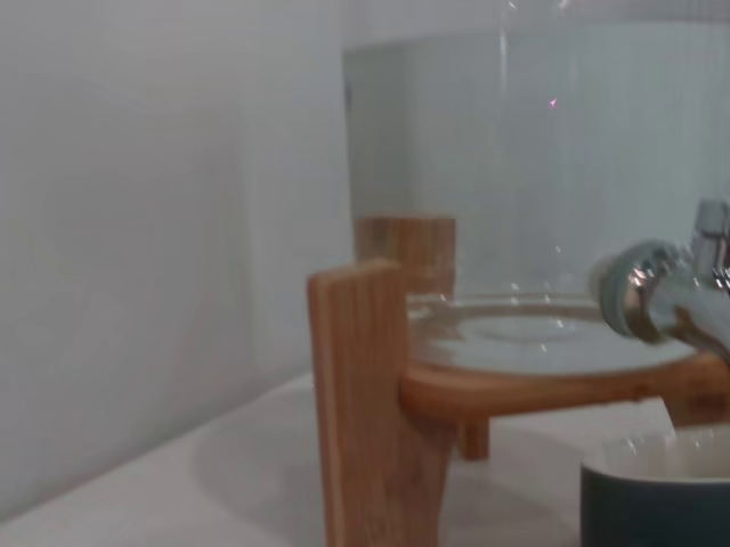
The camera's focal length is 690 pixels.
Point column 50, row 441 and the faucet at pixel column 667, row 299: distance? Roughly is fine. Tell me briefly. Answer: It's about 32cm.
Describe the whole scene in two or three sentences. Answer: A large clear glass container of liquid sits on a wooden stand on a white surface, next to a plain pale wall. A shiny metal spigot sticks out from the container on the right. Below it, at the lower right, is part of a dark cup with a pale rim and interior.
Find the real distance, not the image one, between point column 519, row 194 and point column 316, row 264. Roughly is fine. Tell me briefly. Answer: 31cm
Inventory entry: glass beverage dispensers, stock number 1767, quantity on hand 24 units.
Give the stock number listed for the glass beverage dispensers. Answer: Stock number 1767
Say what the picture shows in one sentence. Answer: The picture shows a glass drink dispenser with a metal tap on a wooden stand, with a dark cup at the lower right.
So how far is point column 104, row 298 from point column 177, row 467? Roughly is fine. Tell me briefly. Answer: It's about 11cm.
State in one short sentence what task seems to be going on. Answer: A cup seems to be getting filled from the dispenser.
